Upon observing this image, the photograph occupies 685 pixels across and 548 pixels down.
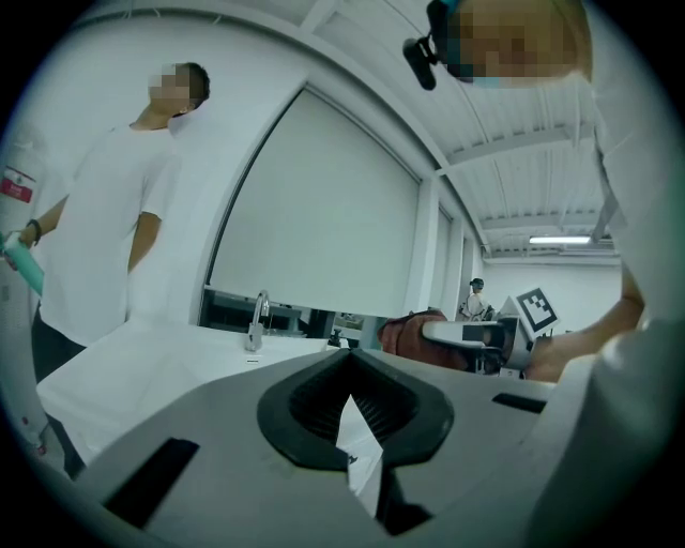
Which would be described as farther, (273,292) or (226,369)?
(273,292)

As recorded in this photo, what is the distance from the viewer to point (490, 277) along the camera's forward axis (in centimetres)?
306.9

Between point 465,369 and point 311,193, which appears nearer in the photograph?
point 465,369

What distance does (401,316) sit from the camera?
1.50 m

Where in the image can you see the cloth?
[413,335]

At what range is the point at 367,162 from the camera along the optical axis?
3.928 feet

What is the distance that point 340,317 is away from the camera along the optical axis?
130.8 cm

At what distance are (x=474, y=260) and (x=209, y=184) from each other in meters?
3.74

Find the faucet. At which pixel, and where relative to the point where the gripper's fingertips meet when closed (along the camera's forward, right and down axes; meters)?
(256, 324), offset (0.389, -0.313, 0.131)

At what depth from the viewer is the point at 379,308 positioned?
1.30 metres

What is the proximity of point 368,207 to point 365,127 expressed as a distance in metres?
0.78

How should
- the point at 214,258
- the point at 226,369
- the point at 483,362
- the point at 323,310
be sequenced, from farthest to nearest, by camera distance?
the point at 323,310 → the point at 214,258 → the point at 226,369 → the point at 483,362

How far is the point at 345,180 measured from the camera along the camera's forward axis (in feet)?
3.51

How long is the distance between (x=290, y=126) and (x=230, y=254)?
0.89 metres

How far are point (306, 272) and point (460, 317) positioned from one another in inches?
100.46

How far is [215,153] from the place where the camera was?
0.48 m

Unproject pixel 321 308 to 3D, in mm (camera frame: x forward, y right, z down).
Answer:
(986, -147, 234)

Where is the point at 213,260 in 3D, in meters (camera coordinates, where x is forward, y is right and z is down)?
(0.645, -0.627, -0.051)

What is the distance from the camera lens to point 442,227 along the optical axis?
2098mm
